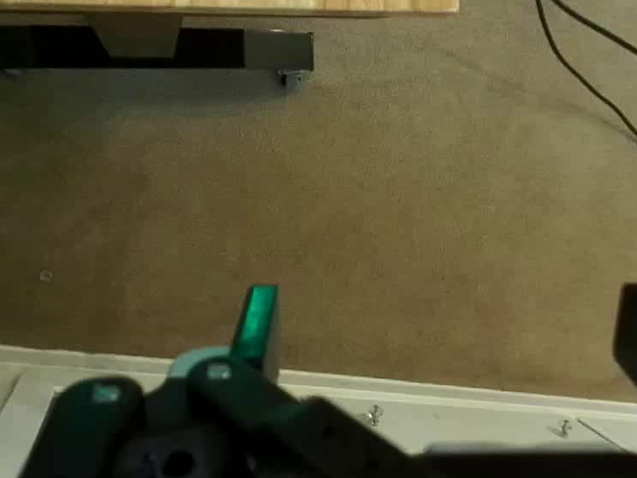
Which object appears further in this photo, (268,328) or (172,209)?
(172,209)

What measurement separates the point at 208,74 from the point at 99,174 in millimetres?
220

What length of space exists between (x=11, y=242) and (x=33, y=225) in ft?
0.124

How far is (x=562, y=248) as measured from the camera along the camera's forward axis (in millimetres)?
1112

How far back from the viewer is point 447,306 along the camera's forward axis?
107.9cm

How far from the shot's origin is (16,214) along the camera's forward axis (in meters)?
0.922

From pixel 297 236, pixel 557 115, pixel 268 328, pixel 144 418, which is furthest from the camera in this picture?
pixel 557 115

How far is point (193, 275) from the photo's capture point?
0.983m

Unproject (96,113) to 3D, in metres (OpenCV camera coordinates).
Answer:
(-0.323, -0.183, 0.925)

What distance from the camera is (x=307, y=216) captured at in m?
1.007

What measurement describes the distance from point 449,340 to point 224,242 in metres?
0.421

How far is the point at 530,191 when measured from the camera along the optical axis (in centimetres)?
108.2

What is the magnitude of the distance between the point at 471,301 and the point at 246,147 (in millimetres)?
466

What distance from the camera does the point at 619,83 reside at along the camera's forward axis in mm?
1083

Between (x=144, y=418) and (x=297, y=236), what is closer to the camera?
(x=144, y=418)

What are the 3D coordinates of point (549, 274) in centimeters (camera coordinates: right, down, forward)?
(41.1, 6.3, 111.3)

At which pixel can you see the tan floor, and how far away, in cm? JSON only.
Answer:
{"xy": [425, 211], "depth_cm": 104.7}

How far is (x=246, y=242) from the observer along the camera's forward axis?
0.992 meters
